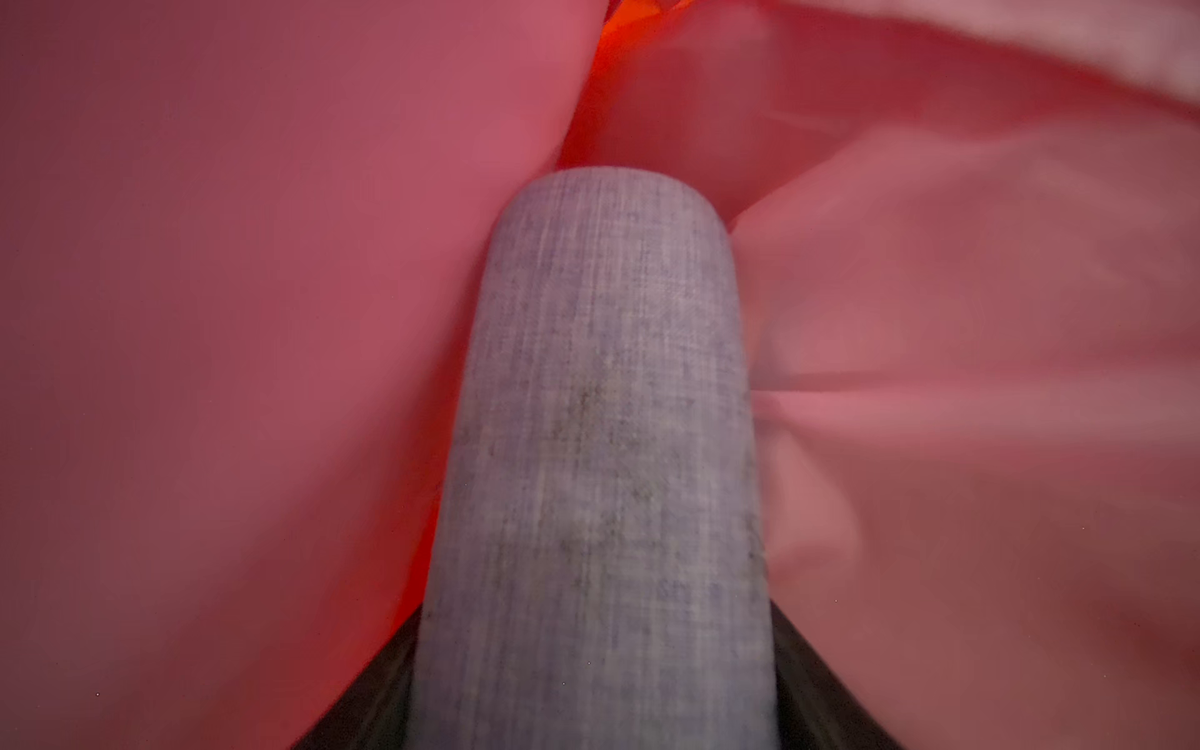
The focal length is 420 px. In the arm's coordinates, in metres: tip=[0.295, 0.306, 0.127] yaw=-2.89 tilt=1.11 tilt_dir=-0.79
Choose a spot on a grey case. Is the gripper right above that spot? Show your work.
Grey case: at (604, 422)
Spot straight below the gripper: (581, 611)
Gap right in the picture ≈ 0.030 m
Gap up in the picture ≈ 0.029 m
Picture right, in the arm's axes = (cos(yaw), sin(yaw)) = (cos(-2.89), sin(-2.89)) = (-0.969, -0.249)
Picture up, in the arm's axes = (-sin(yaw), cos(yaw)) = (0.249, -0.969)
Move = gap right * picture right + gap up * picture up = 0.030 * (-0.969, -0.249) + 0.029 * (0.249, -0.969) = (-0.022, -0.036) m
Target = tip + move = (0.295, 0.306) + (-0.022, -0.036) = (0.273, 0.270) m
Distance to move = sqrt((-0.022)^2 + (-0.036)^2) = 0.042 m
Lined up (within 0.02 m)? 0.042 >= 0.02, so no
